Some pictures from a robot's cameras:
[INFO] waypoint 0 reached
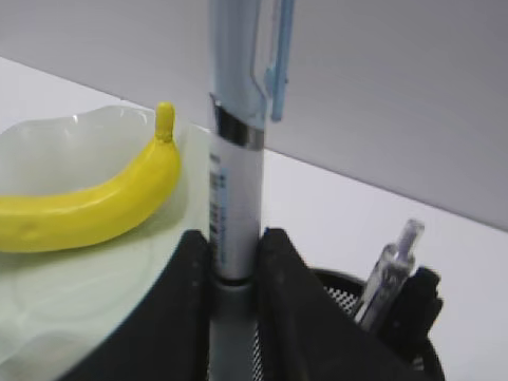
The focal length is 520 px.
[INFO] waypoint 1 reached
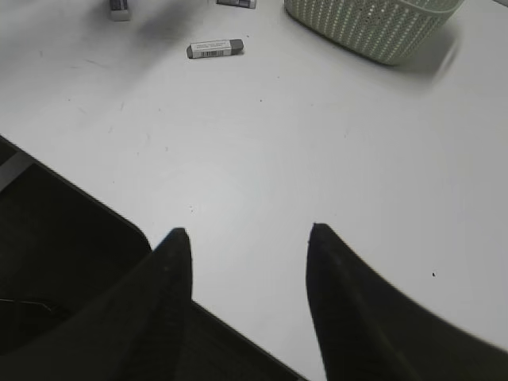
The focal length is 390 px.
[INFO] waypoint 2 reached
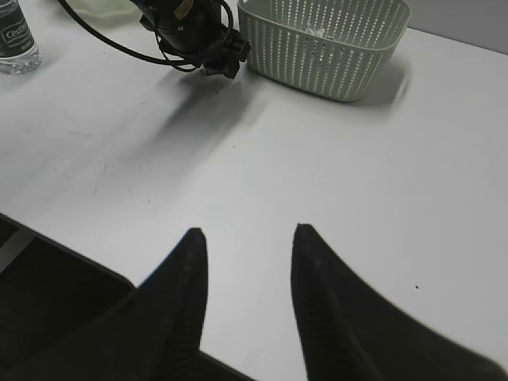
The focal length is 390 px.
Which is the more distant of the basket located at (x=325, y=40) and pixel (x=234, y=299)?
the basket located at (x=325, y=40)
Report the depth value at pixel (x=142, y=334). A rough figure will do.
66 millimeters
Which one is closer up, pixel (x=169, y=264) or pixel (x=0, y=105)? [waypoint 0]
pixel (x=169, y=264)
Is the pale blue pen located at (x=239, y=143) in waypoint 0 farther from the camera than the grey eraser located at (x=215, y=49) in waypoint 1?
nope
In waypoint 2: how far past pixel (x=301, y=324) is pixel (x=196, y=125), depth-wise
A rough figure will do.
365 millimeters
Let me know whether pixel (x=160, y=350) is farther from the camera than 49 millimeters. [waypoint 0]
yep
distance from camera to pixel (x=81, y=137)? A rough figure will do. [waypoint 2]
454 millimeters
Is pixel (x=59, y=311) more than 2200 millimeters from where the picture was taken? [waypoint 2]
nope
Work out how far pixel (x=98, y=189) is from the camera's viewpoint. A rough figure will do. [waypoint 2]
409 millimeters
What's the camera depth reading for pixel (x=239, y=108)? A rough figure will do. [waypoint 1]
413 millimeters
